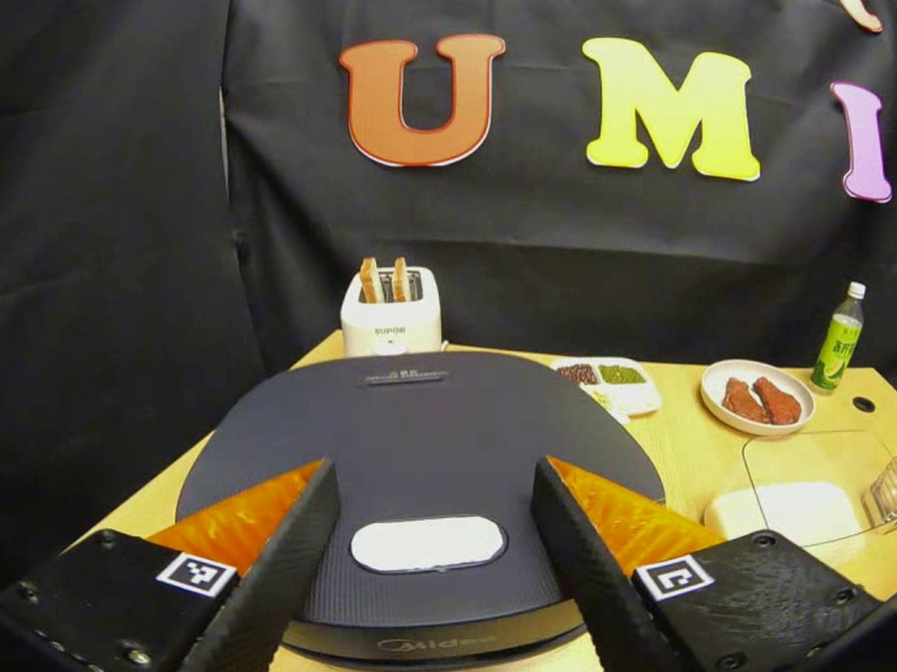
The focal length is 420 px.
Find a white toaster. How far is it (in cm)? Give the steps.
Pixel: (391, 315)
Edges: (341, 314), (439, 307)
Apparent size = sqrt((439 - 341)^2 + (314 - 307)^2) = 98 px
True size: about 11.5 cm
Distance from the camera = focal length * true size / apparent size = 420 * 11.5 / 98 = 49.3 cm
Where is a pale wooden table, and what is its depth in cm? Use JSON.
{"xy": [704, 465], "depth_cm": 38.3}
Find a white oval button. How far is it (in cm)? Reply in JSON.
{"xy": [427, 544], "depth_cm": 12.0}
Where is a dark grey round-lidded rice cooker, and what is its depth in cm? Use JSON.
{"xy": [417, 452], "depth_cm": 17.8}
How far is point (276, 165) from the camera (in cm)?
75.2
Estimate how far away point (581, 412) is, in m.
0.205
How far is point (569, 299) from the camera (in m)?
0.763
